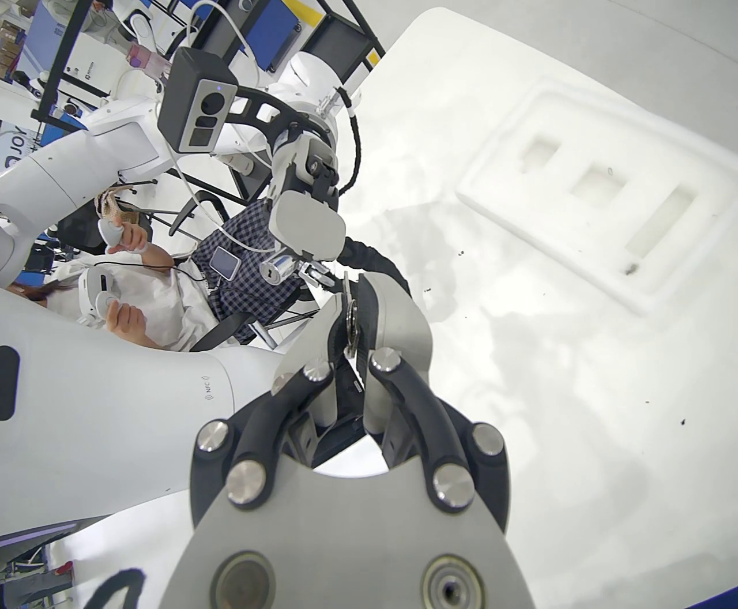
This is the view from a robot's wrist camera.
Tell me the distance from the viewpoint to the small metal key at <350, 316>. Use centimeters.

11.6cm.

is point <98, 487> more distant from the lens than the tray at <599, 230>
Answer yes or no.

No.

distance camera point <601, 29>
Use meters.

0.873m.

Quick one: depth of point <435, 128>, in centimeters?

50.3cm.

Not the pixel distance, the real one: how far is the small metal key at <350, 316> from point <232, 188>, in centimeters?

235.8cm.

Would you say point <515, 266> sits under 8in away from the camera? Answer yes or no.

No.

